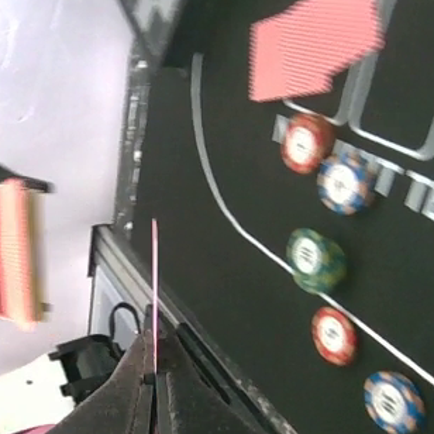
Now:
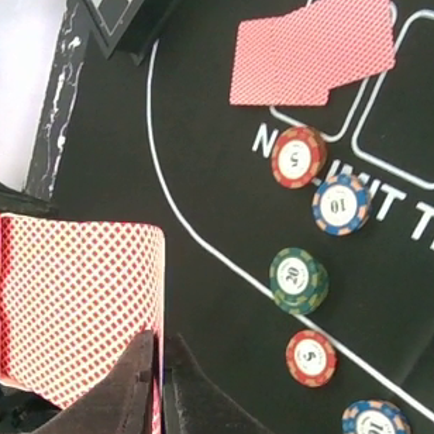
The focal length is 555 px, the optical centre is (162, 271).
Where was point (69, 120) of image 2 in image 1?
[144, 135]
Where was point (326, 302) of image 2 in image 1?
[344, 279]
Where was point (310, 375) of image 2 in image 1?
[332, 351]
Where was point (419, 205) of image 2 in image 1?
[412, 175]
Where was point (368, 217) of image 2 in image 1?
[367, 192]
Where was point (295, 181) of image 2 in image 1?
[302, 165]
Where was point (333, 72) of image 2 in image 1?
[327, 58]
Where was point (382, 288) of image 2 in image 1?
[388, 261]
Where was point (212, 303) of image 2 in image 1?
[256, 290]
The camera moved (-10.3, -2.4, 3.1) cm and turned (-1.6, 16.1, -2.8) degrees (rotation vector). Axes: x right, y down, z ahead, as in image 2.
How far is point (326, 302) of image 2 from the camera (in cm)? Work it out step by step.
In image 1: (344, 279)
Lens distortion: small
Without the rotation = (344, 279) rotated by (1.6, -16.1, 2.8) degrees = (182, 268)
Disparity in x = 182 − 326 = -144 px
Pixels from centre = 182 − 162 = 20 px
Depth = (focal length × move right − pixels from centre × move ahead) / disparity = (555 × (-10.3) − 20 × 3.1) / (-144) = (-5716.5 − 62) / (-144) = -5778.5 / (-144) = 40.1 cm
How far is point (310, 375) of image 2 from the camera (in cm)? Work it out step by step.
In image 1: (332, 351)
Lens distortion: small
Without the rotation = (332, 351) rotated by (1.6, -16.1, 2.8) degrees = (167, 336)
Disparity in x = 167 − 310 = -143 px
Pixels from centre = 167 − 162 = 5 px
Depth = (focal length × move right − pixels from centre × move ahead) / disparity = (555 × (-10.3) − 5 × 3.1) / (-143) = (-5716.5 − 15.5) / (-143) = -5732 / (-143) = 40.1 cm
